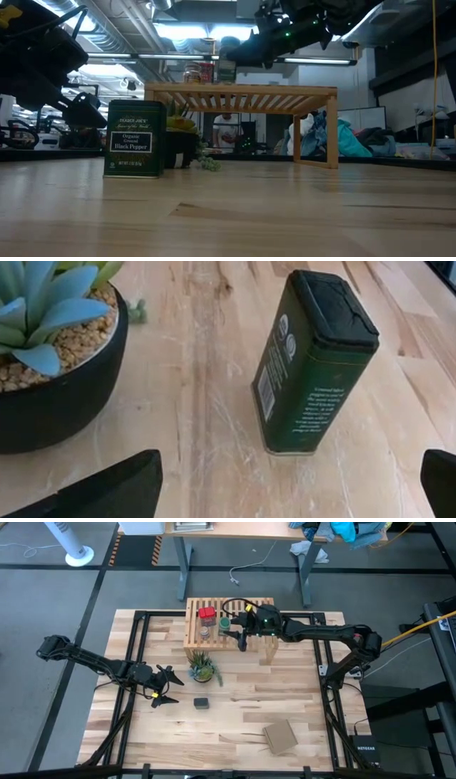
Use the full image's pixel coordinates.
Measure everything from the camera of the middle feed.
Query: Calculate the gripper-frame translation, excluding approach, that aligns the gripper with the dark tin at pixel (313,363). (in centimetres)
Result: right by 1.7 centimetres; up by 1.8 centimetres
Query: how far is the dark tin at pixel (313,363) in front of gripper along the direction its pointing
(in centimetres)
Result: 6.3 centimetres
